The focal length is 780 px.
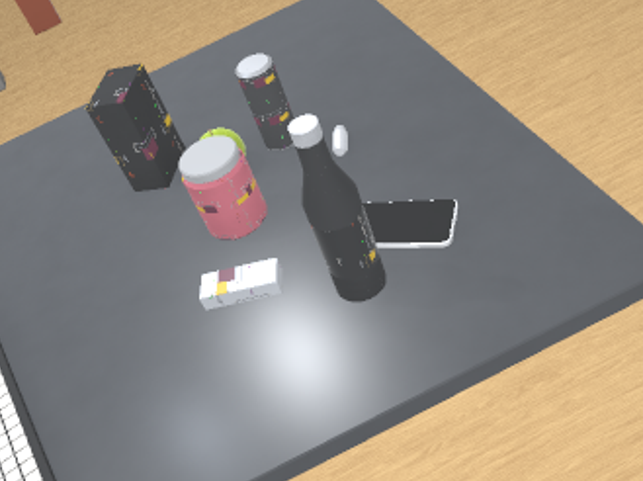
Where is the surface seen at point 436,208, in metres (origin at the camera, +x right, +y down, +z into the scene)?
(0.139, -0.039, 0.950)

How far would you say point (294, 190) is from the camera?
41.97 inches

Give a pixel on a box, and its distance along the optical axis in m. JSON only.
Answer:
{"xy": [135, 128], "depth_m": 1.079}

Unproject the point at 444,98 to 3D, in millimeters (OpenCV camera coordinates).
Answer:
(173, -199, 1115)

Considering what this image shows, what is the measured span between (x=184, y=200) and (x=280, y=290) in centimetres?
26.9

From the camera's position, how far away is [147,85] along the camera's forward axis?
112.0 cm

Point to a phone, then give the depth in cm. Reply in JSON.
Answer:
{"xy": [413, 223], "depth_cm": 94.3}

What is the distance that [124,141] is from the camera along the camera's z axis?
3.613ft

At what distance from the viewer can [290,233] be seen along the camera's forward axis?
39.61 inches

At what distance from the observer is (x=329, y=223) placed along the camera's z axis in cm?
80.6

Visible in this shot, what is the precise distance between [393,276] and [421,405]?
0.554 feet

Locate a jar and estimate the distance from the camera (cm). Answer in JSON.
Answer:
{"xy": [223, 188], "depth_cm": 96.5}

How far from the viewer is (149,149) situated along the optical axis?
3.639 feet

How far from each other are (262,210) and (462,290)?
0.30 metres

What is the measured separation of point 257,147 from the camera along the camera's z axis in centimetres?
116.3

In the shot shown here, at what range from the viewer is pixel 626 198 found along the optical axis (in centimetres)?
182.4

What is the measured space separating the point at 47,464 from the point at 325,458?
1.010 ft
